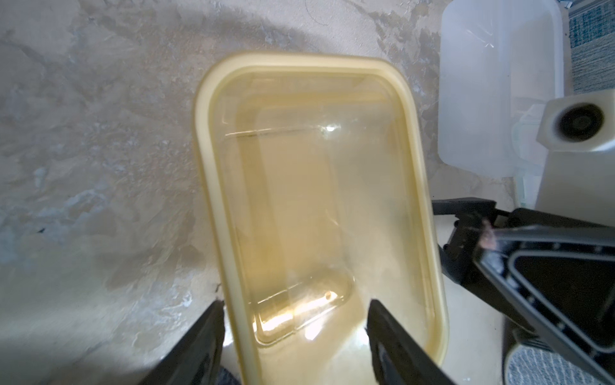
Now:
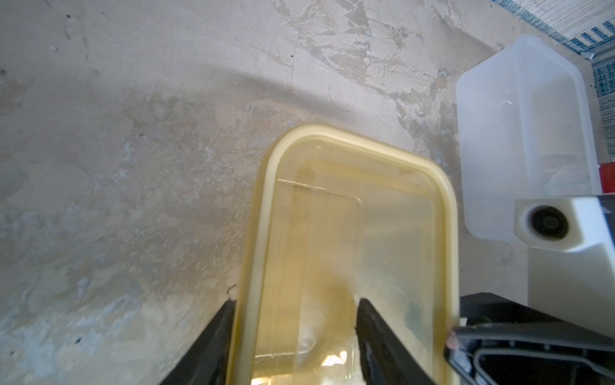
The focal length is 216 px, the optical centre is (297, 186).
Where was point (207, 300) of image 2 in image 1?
[180, 202]
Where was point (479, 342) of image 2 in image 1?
moved
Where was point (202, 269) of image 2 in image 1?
[173, 171]
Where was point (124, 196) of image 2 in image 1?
[78, 85]
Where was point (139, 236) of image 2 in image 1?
[99, 130]
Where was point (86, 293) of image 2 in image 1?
[45, 184]
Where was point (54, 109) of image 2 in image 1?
out of view
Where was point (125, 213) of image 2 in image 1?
[81, 104]
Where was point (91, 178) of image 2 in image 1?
[36, 61]
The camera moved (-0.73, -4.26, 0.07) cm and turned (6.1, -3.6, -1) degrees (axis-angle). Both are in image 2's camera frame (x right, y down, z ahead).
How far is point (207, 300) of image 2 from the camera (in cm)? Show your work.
Same point in image 1: (180, 202)
Lens distortion: small, but non-square pixels can throw off triangulation
Depth by eye ≈ 12.8 cm
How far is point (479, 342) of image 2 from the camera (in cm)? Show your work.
Same point in image 1: it moved, so can't triangulate
Depth by eye ≈ 10.6 cm
